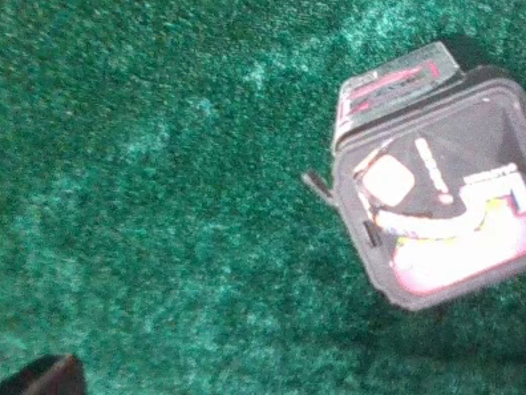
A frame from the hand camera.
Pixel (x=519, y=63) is 0.0 centimeters above the work surface.
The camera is 23.9 centimeters above the work surface.
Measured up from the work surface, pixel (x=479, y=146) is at 8.1 centimeters.
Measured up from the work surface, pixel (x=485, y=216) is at 8.1 centimeters.
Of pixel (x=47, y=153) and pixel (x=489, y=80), pixel (x=489, y=80) is higher.
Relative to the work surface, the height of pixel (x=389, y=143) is 8.0 centimeters.
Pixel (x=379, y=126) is 7.9 centimeters above the work surface.
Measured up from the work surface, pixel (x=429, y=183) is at 8.1 centimeters.
